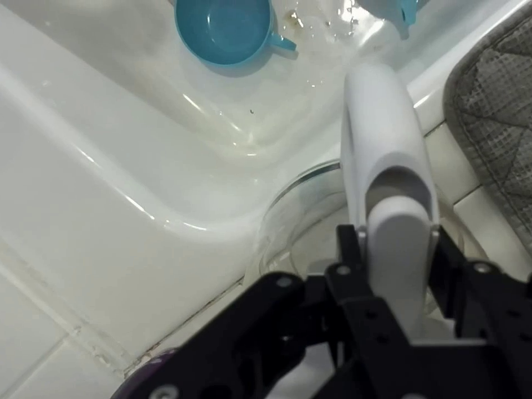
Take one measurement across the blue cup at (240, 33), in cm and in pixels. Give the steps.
Real size ≈ 9.8 cm
Endpoints: (178, 33), (275, 33)
Size in pixels = 275 − 178 = 97 px
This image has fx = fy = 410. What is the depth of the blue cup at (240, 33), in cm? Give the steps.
Depth = focal length × real size ÷ size in pixels = 410 × 9.8 ÷ 97 = 41.4 cm
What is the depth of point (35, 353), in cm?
31.0
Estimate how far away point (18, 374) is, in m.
0.290
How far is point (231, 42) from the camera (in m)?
0.443
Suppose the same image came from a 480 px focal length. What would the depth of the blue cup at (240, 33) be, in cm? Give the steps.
Depth = focal length × real size ÷ size in pixels = 480 × 9.8 ÷ 97 = 48.5 cm
